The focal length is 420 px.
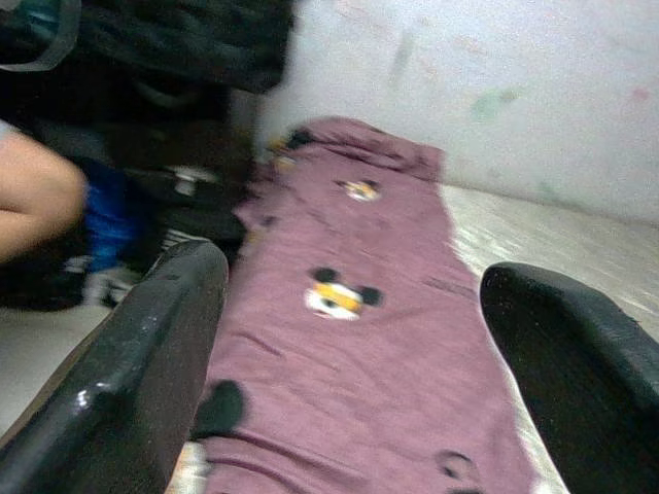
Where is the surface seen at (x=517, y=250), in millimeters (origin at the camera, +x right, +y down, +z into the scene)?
(476, 17, 1068)

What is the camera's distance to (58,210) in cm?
76.5

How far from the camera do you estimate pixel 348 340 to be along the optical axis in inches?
25.32

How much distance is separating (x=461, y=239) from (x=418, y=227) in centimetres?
14.1

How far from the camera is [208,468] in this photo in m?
0.445

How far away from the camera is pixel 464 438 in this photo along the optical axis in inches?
20.41

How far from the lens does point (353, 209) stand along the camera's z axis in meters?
1.023

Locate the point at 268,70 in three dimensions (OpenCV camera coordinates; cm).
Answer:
(-14.2, -39.0, 94.0)

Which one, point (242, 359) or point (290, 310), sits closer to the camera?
point (242, 359)

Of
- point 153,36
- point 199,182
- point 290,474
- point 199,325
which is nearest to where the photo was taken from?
point 199,325

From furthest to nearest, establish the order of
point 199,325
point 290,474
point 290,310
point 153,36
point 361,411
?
1. point 153,36
2. point 290,310
3. point 361,411
4. point 290,474
5. point 199,325

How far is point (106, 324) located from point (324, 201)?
969 mm

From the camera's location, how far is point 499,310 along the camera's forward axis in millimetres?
97

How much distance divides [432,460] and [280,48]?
854 millimetres

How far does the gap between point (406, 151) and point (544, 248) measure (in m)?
0.480

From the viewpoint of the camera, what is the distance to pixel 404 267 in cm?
84.4

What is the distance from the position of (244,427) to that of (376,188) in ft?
2.625

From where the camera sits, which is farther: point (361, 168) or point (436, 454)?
point (361, 168)

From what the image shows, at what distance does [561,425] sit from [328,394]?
500 mm

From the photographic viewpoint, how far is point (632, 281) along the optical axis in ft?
3.420

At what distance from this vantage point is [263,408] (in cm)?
50.2

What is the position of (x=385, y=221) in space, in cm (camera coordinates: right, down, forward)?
(12.9, -5.3, 99.7)

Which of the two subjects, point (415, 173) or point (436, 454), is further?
point (415, 173)
